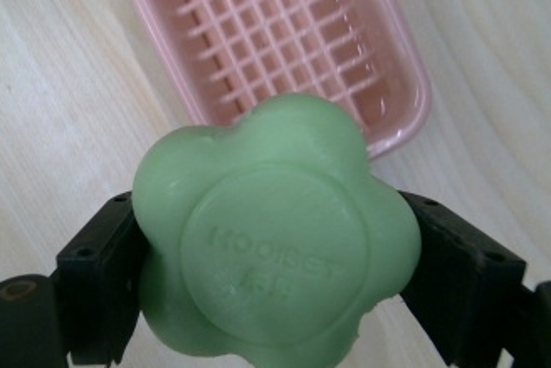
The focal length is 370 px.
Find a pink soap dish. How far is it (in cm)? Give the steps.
Pixel: (256, 41)
Opposite edges: (168, 69), (422, 69)
Apparent size = 422 - 168 = 254 px
True size ≈ 9.3 cm
Depth = focal length · true size / apparent size = 370 · 9.3 / 254 = 13.5 cm
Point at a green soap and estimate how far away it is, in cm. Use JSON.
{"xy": [281, 232], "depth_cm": 6.8}
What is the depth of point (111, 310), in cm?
6.9
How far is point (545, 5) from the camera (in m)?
0.158
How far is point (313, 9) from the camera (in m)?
0.149
